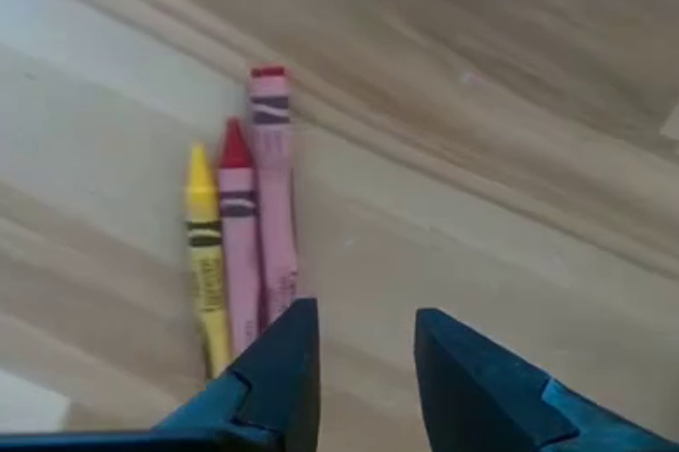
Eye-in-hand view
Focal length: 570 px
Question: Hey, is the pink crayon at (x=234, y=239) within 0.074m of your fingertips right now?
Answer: yes

